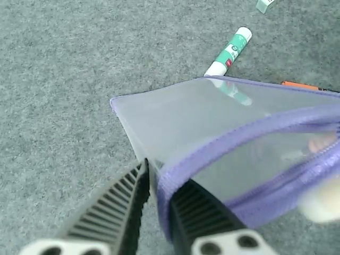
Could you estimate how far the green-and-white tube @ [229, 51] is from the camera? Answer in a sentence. In camera coordinates, the green-and-white tube @ [229, 51] has a depth of 295 mm.
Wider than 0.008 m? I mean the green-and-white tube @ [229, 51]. yes
